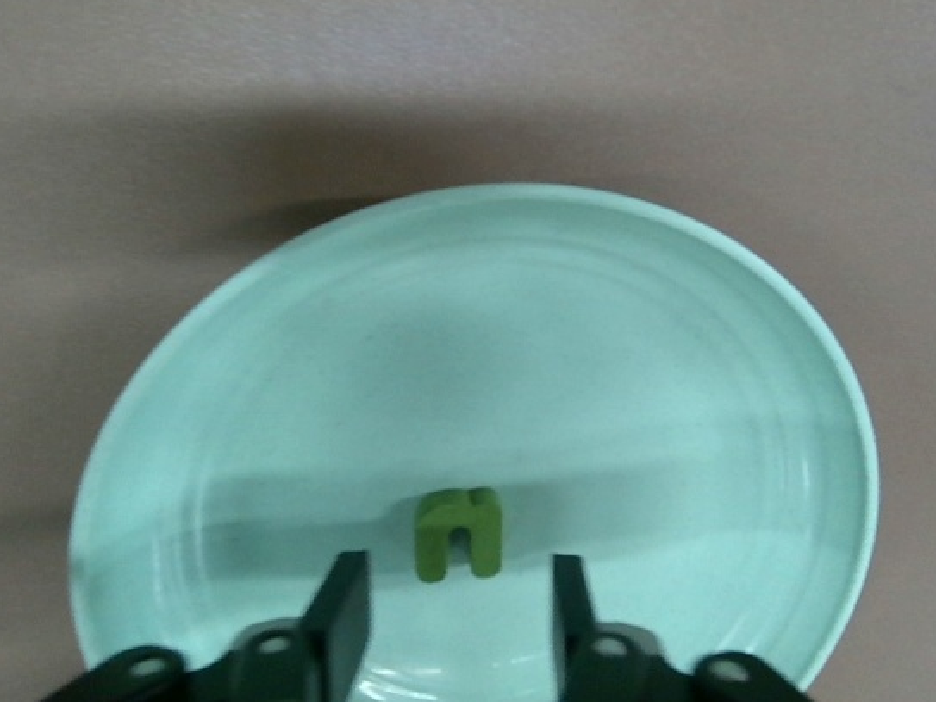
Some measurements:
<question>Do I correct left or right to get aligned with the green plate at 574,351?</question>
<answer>Right.</answer>
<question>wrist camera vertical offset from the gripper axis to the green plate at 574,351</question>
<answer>5.9 cm up.</answer>
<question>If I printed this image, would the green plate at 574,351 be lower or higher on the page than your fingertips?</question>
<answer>Higher.</answer>
